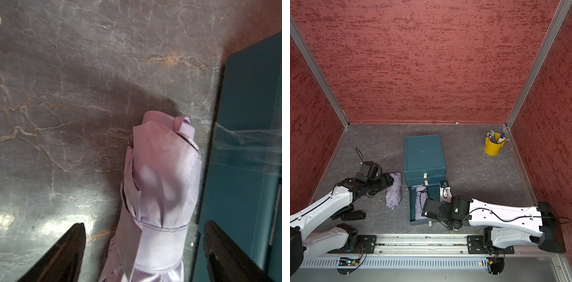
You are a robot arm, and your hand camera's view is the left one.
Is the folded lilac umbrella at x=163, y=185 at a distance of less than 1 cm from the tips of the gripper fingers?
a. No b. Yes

a. No

